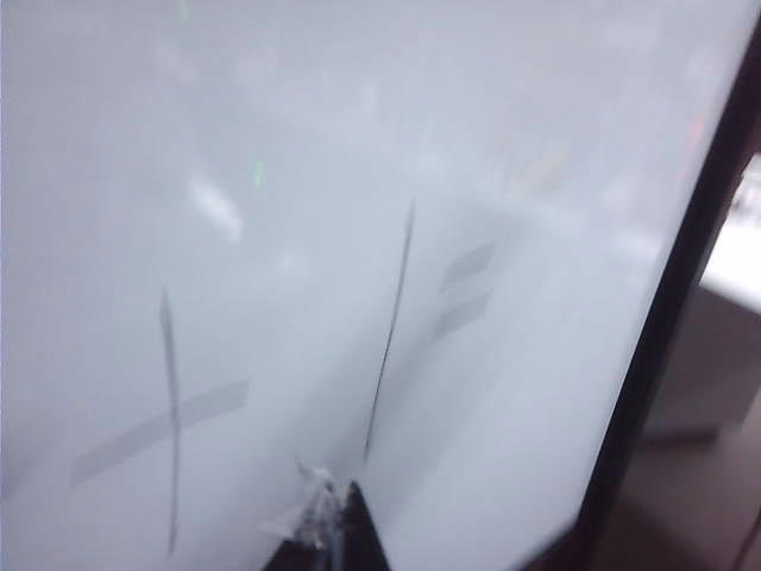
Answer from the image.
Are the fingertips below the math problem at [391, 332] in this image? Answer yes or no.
yes
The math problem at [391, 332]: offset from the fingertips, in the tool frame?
right 0.008 m, down 0.061 m and forward 0.145 m
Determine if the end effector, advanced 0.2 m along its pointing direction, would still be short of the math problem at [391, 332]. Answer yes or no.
no
